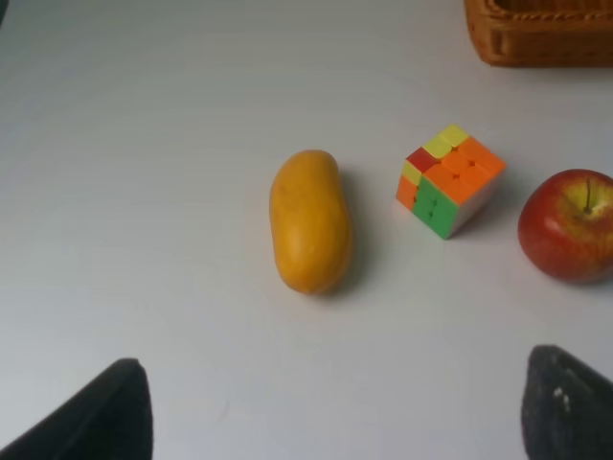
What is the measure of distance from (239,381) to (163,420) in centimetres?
5.6

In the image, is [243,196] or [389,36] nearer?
[243,196]

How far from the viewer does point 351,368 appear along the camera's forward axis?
0.417m

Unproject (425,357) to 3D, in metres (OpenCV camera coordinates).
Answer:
(0.087, 0.095, 0.424)

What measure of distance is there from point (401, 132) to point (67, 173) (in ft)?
0.959

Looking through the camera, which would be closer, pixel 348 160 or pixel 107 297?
pixel 107 297

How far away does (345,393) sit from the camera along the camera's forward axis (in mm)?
408

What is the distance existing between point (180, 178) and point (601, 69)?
411 mm

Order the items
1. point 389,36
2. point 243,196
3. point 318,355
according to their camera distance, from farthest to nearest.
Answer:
1. point 389,36
2. point 243,196
3. point 318,355

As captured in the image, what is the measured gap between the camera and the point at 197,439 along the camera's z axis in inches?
15.34

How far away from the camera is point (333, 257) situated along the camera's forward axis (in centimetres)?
40.8

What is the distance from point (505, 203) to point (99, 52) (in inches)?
15.88

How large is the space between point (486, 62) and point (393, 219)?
205 millimetres

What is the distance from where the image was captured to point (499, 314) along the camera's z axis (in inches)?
17.42

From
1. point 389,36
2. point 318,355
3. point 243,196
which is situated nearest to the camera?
point 318,355

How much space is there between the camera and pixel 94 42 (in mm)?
575

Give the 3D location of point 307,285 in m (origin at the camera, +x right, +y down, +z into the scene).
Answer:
(0.002, 0.041, 0.410)

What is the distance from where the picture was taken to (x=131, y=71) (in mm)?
556

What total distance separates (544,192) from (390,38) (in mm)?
256

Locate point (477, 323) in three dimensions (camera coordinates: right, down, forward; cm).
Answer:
(12.8, 7.2, 43.7)

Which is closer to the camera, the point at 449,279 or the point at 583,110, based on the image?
the point at 449,279

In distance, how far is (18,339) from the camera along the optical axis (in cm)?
42.2

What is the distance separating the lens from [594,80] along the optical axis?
0.563m
